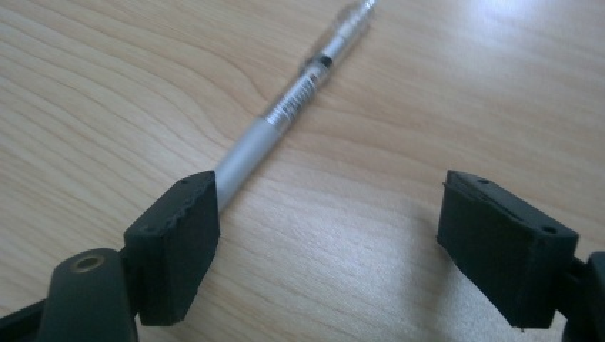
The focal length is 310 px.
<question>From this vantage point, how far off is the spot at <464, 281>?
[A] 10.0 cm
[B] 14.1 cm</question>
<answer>A</answer>
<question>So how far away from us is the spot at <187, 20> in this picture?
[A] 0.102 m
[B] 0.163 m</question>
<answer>B</answer>
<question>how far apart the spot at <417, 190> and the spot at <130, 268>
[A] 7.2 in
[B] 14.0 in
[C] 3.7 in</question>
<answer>C</answer>
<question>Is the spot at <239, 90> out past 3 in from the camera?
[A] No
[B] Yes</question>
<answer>B</answer>
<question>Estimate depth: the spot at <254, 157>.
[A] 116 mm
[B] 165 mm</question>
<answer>A</answer>
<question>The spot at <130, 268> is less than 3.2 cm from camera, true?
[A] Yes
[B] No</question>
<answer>B</answer>
